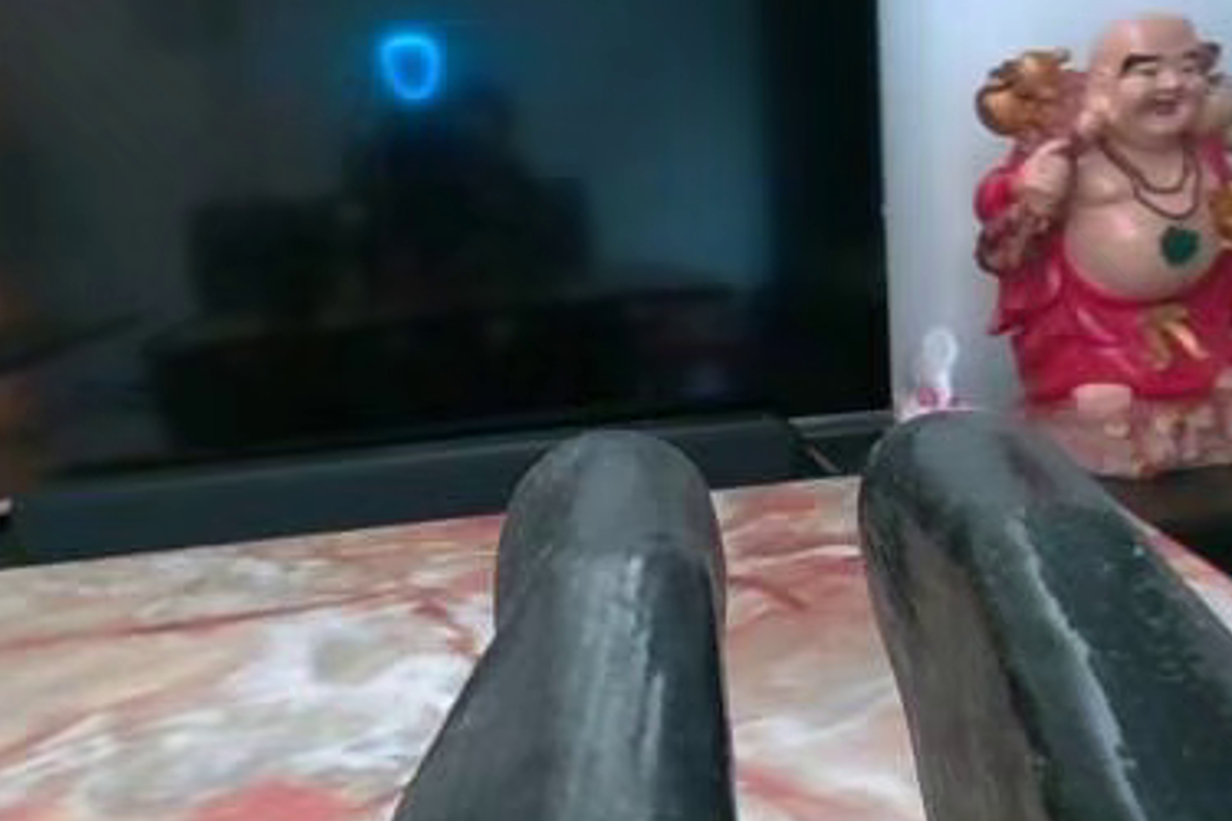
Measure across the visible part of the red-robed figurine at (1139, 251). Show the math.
True size ~ 42.9 cm
Edges: (1098, 42), (1182, 463)
Size in the image = sqrt((1182 - 1098)**2 + (463 - 42)**2) = 429 px
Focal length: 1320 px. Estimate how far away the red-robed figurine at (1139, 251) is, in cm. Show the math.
Depth = focal length * true size / size in the image = 1320 * 42.9 / 429 = 132.0 cm
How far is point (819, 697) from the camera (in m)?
0.503
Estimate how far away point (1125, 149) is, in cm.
129.1
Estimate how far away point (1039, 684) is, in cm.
6.6
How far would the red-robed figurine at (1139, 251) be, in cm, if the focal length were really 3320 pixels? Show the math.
Depth = focal length * true size / size in the image = 3320 * 42.9 / 429 = 332.0 cm
